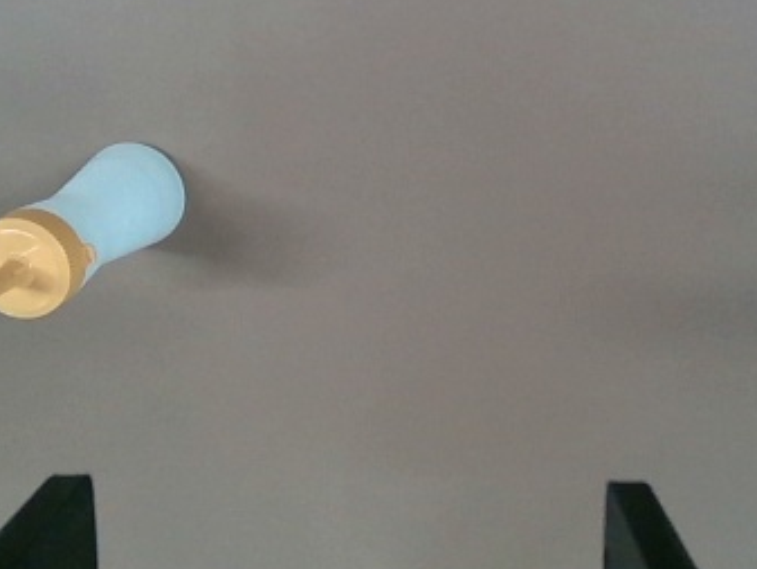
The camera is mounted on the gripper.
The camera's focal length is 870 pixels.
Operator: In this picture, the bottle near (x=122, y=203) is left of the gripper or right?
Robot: Left
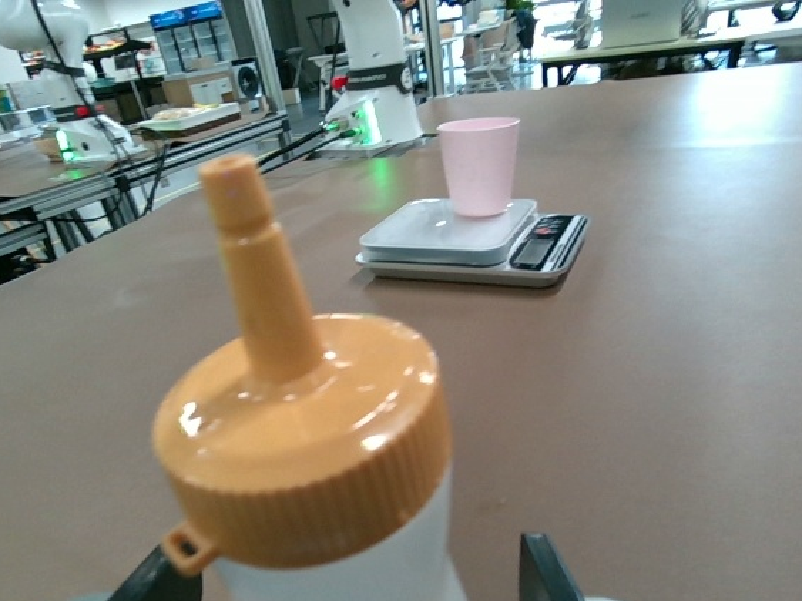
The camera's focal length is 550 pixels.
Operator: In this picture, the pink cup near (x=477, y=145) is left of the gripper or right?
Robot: Right
